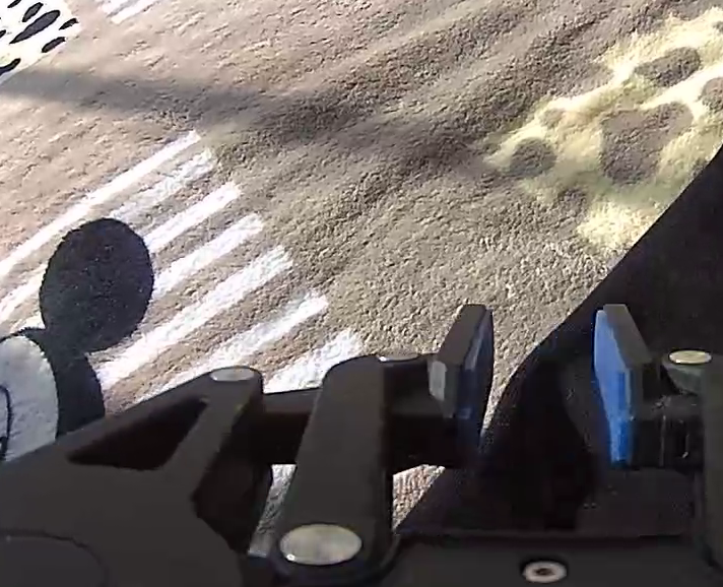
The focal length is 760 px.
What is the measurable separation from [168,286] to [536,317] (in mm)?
138

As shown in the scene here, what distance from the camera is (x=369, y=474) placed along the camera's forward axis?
0.08 meters

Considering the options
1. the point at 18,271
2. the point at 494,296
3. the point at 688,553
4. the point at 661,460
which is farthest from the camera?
the point at 18,271

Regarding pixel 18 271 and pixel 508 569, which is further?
pixel 18 271

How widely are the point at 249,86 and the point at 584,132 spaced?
15.8 cm

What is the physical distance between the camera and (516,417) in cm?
19.5

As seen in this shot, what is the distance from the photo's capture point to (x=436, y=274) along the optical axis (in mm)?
258

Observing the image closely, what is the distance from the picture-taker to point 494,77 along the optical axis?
308 mm

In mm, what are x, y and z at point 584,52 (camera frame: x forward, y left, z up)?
(306, -95, 104)

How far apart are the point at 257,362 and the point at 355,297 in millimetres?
41

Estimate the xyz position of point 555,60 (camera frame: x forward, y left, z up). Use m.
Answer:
(0.306, -0.082, 0.100)

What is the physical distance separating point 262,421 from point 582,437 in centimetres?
11.5

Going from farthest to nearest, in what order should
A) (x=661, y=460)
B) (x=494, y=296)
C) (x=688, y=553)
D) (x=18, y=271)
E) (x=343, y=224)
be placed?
1. (x=18, y=271)
2. (x=343, y=224)
3. (x=494, y=296)
4. (x=661, y=460)
5. (x=688, y=553)

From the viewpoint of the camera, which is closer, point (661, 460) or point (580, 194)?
point (661, 460)

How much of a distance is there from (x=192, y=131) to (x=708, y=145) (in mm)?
222

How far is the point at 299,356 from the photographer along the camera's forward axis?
252mm

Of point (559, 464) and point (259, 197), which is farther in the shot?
point (259, 197)

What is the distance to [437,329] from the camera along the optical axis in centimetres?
24.6

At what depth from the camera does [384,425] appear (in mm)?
90

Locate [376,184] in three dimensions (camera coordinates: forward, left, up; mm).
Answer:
(288, -5, 41)

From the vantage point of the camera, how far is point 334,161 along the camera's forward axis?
0.986 feet

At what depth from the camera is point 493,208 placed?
0.879 feet

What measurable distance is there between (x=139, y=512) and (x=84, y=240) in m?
0.26
